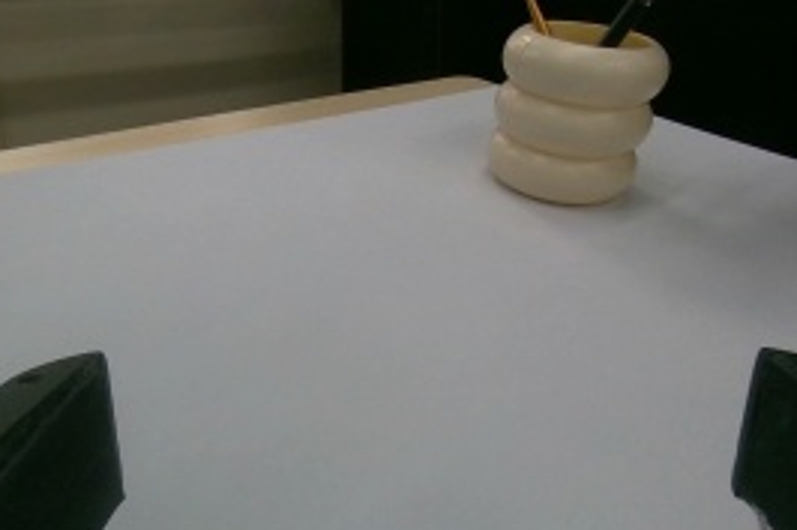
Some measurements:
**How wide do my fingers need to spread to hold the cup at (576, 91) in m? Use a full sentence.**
Edge to edge, the cup at (576, 91) spans 0.098 m.

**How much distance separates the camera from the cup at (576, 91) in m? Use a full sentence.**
In camera coordinates, the cup at (576, 91) has a depth of 0.387 m.

